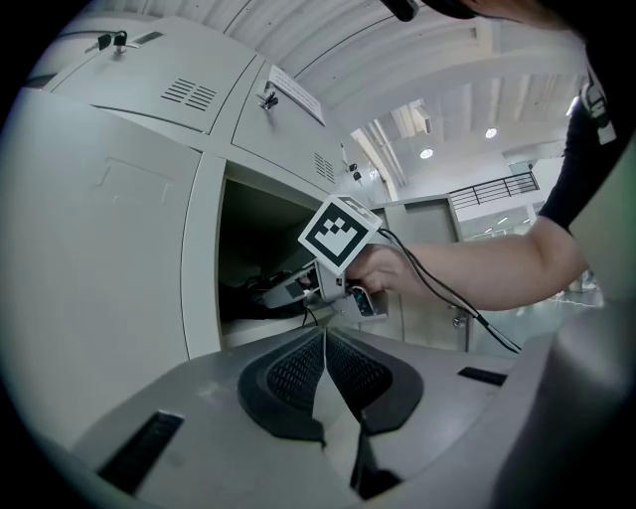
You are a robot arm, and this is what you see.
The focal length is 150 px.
**Distance of the point at <332, 210> from the lens?
A) 6.7 centimetres B) 15.8 centimetres C) 10.3 centimetres**
B

**Tell me the distance between the camera and the point at <411, 261>.
A) 10.9 centimetres B) 7.5 centimetres C) 23.2 centimetres D) 15.9 centimetres**
D

**At what distance from the camera does the point at <337, 244> appear?
A) 16.0 centimetres B) 27.9 centimetres**
A

**nearer the camera? the point at <419, 289> or the point at <182, 251>
A) the point at <182, 251> B) the point at <419, 289>**
A

**Q: distance between the point at <182, 251> and the point at <419, 289>?
A) 25.8 centimetres B) 17.3 centimetres C) 11.6 centimetres**
A

